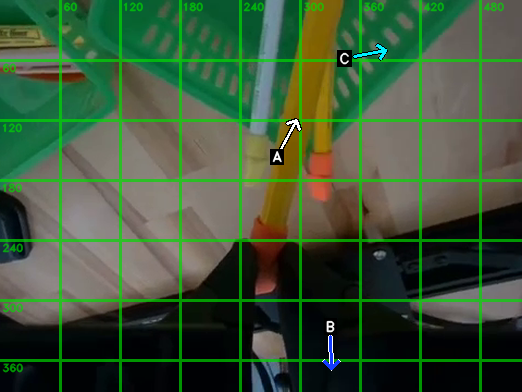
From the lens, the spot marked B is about 6.2 centimetres away.
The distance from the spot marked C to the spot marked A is 9.1 centimetres.
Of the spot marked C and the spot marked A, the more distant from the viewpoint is the spot marked C.
